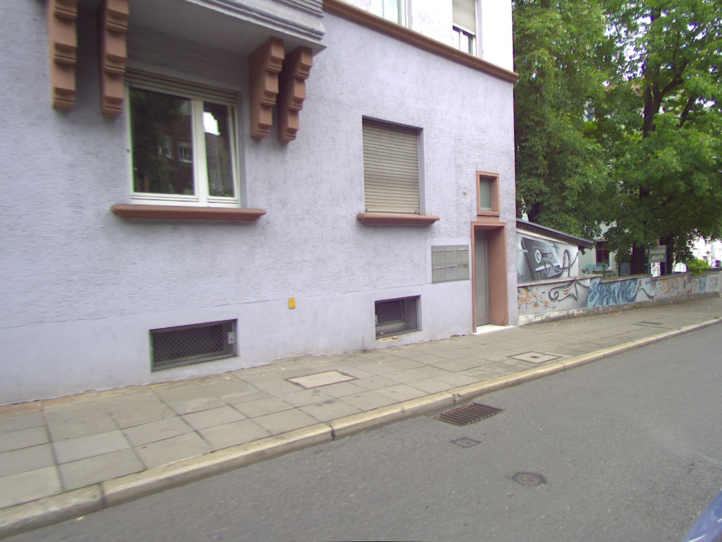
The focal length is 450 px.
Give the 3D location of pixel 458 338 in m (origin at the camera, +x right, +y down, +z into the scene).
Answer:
(1.87, 1.24, 8.55)

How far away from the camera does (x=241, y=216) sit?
6298 mm

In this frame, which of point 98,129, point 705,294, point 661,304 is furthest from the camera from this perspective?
point 705,294

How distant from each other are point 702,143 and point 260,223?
14.3 metres

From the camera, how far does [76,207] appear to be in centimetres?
513

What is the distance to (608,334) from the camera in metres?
9.19

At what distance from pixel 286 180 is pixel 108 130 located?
2.32 m

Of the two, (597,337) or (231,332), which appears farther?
(597,337)

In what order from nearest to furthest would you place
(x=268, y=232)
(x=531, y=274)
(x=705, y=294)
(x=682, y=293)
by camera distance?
(x=268, y=232), (x=531, y=274), (x=682, y=293), (x=705, y=294)

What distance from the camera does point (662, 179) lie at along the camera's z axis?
1619 cm

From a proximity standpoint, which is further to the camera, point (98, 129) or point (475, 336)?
point (475, 336)

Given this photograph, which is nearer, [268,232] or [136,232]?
[136,232]

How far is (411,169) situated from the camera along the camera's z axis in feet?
27.7

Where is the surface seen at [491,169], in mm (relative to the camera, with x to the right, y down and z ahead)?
(2862, -2134, 9686)

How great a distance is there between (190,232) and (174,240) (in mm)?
221

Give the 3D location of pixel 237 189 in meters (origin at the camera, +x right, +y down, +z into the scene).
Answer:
(-1.77, -1.12, 6.46)

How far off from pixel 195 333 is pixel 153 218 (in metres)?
1.56

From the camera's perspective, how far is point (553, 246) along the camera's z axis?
12.0 m

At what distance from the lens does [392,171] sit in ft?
26.9

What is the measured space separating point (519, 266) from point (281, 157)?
688 centimetres

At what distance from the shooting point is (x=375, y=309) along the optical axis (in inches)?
328

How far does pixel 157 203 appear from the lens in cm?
540

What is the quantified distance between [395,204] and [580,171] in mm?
10252
